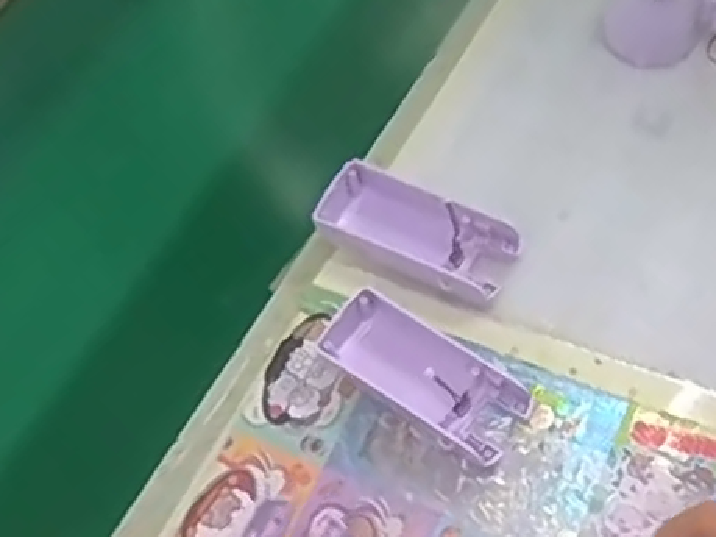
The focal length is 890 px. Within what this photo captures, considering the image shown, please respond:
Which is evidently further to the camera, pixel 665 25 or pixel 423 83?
pixel 423 83

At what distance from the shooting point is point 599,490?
422 millimetres

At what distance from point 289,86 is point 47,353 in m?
0.285

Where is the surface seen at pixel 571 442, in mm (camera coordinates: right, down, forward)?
(109, 88, 437)

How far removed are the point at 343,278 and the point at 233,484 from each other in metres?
0.126

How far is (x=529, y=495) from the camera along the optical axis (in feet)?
1.407

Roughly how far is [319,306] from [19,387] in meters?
0.314

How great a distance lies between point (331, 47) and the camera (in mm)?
769

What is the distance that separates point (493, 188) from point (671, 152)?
4.23 inches

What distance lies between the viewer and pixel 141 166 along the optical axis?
76.8 centimetres

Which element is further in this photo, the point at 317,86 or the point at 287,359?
the point at 317,86

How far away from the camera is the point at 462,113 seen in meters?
0.552

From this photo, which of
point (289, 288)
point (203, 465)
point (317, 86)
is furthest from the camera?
point (317, 86)

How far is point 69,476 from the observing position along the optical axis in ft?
2.117

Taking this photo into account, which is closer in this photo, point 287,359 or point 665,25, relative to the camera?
point 287,359

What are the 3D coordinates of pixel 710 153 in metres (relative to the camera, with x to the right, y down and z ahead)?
(0.207, -0.067, 0.508)

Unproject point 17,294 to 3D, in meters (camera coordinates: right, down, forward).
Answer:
(-0.247, 0.024, 0.721)

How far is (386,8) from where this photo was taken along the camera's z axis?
0.758 m

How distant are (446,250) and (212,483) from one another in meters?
0.174

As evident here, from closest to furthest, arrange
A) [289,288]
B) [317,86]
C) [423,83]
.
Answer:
[289,288], [423,83], [317,86]

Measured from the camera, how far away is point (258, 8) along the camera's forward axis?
0.764 meters

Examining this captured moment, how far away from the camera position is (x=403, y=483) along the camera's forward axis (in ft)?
1.460

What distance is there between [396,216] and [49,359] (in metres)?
0.348
